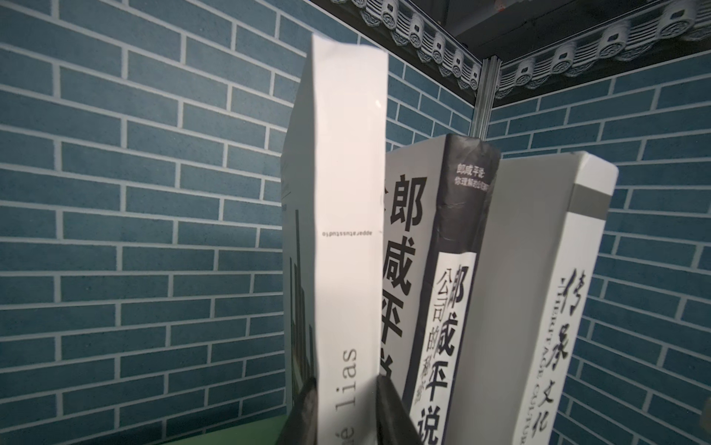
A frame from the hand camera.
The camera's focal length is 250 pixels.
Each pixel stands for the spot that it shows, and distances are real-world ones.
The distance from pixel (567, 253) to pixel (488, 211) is 4.0 centimeters.
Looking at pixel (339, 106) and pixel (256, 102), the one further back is pixel (256, 102).
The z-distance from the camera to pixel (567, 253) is 12.1 centimeters.
